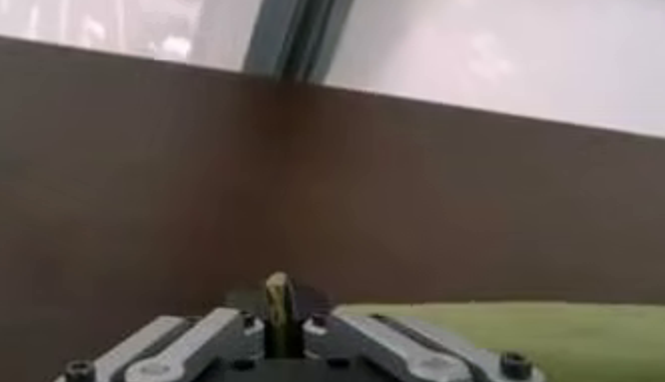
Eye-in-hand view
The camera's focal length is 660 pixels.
Of pixel (x=413, y=259) and pixel (x=645, y=107), the one with the larger depth is pixel (x=645, y=107).
Measured from the camera, pixel (x=495, y=135) is twenty-three inches away.
The camera sees pixel (x=519, y=231) at a depth of nineteen inches.
From where the picture was taken, pixel (x=415, y=297) is about sixteen inches away.
The range from the camera to pixel (x=291, y=45) is twenty-nine inches.
In the real scene, pixel (x=413, y=259) and pixel (x=79, y=237) are separated by eight inches, point to point.
